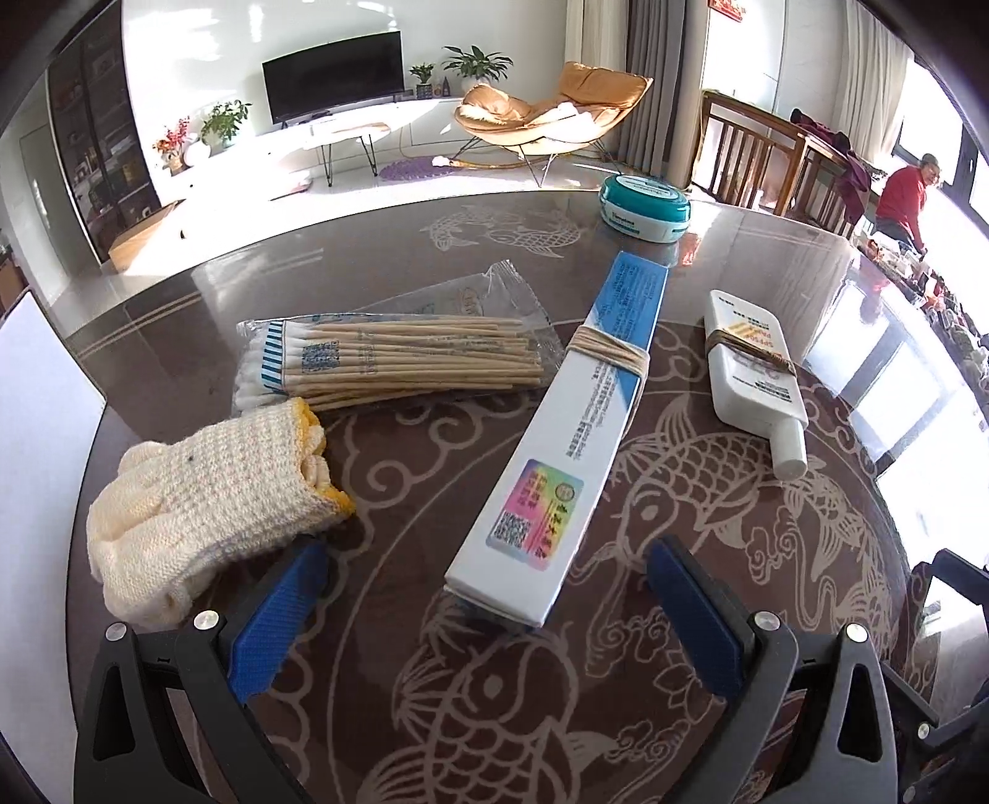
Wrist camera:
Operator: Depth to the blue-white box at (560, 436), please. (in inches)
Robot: Roughly 3.7 inches.
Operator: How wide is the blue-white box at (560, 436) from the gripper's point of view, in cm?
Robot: Roughly 2.4 centimetres.
